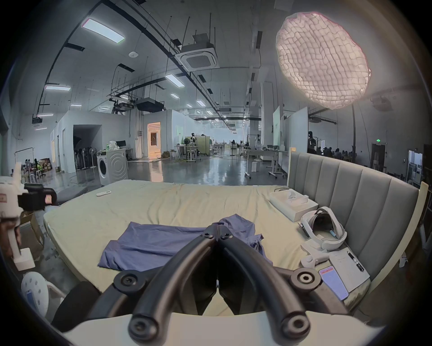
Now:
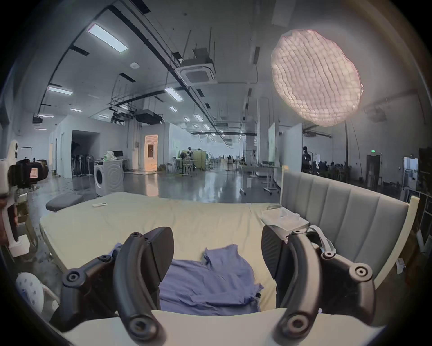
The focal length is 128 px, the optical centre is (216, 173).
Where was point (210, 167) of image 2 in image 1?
[214, 152]
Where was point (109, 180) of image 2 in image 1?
[113, 170]
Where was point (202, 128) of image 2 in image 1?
[205, 114]
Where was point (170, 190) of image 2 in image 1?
[175, 176]
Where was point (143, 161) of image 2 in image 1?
[146, 149]
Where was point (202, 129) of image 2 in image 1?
[205, 115]
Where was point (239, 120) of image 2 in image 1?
[243, 104]
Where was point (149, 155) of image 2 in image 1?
[152, 143]
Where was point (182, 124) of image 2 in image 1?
[184, 111]
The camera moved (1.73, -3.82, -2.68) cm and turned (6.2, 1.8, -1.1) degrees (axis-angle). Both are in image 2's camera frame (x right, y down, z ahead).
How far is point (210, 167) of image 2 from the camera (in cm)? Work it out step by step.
Match in image 1: (214, 152)
Lens distortion: small
With the camera's turn undone = (214, 152) rotated by (-6.2, -1.8, 1.1) degrees = (210, 166)
Disparity in y = 166 - 167 = -1 px, too small to triangulate
Depth by eye ≈ 679.0 cm
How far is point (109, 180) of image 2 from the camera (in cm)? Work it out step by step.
Match in image 1: (113, 170)
Lens distortion: too large to triangulate
Depth by eye ≈ 217.5 cm
